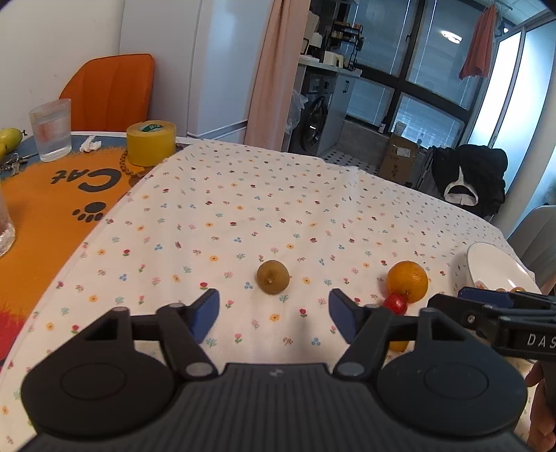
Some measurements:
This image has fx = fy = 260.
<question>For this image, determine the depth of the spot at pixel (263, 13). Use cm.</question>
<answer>Roughly 75.3 centimeters.</answer>
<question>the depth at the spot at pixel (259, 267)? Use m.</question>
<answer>Roughly 0.213 meters.</answer>
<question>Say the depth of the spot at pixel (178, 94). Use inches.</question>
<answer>Roughly 30.1 inches.</answer>
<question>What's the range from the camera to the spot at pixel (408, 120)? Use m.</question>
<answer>Roughly 2.274 meters.</answer>
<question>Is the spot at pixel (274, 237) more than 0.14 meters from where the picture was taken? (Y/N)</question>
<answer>Y.</answer>
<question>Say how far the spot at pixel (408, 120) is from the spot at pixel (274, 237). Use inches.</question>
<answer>Roughly 106.7 inches.</answer>
